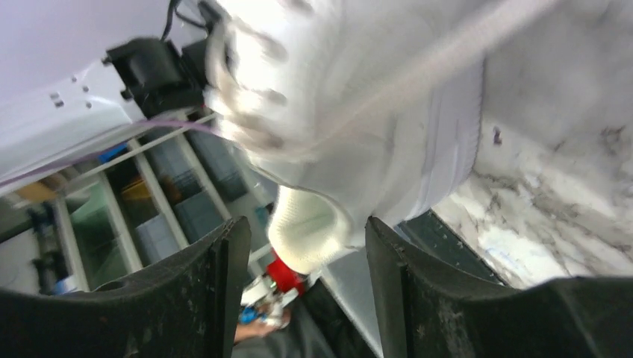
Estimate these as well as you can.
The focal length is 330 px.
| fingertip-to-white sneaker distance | 3.0 inches |
